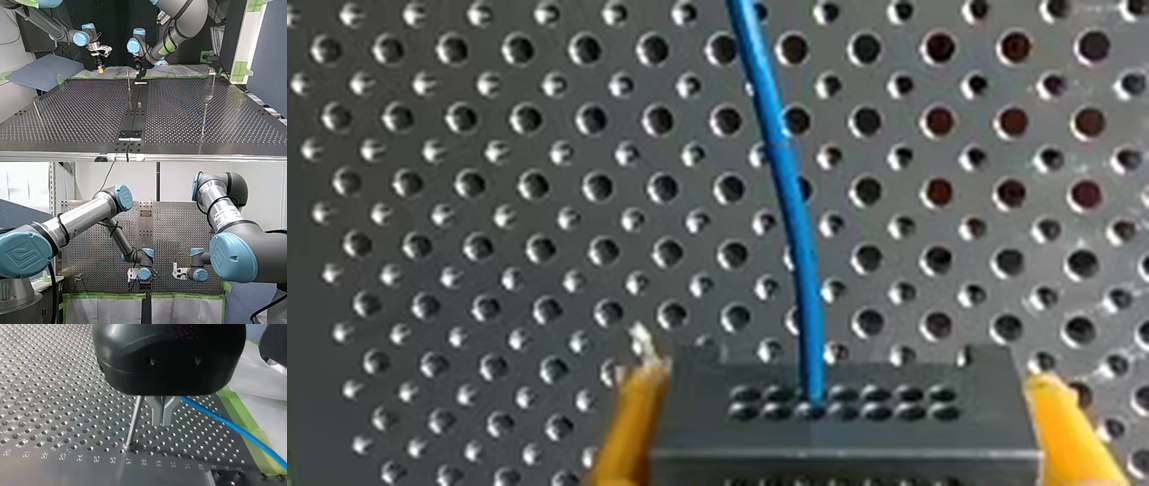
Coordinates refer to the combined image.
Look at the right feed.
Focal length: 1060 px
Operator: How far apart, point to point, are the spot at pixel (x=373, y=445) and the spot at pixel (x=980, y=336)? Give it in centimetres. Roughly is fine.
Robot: 21 cm
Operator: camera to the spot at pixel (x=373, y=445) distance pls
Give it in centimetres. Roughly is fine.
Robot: 37 cm, roughly.
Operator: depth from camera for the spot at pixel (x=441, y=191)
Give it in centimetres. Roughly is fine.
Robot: Approximately 33 cm.
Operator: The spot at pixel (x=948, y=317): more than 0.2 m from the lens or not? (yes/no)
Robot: Yes
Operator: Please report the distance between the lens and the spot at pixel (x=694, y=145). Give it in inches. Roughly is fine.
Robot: 12 in from the camera.
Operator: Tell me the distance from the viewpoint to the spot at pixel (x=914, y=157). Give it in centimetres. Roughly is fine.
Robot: The depth is 29 cm.
